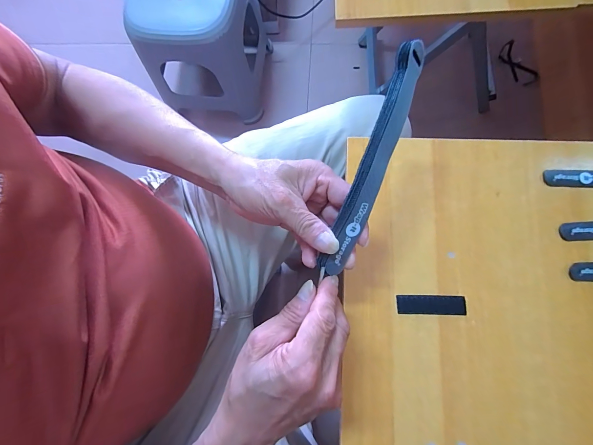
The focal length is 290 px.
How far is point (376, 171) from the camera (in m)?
0.231
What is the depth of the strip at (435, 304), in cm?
30.4
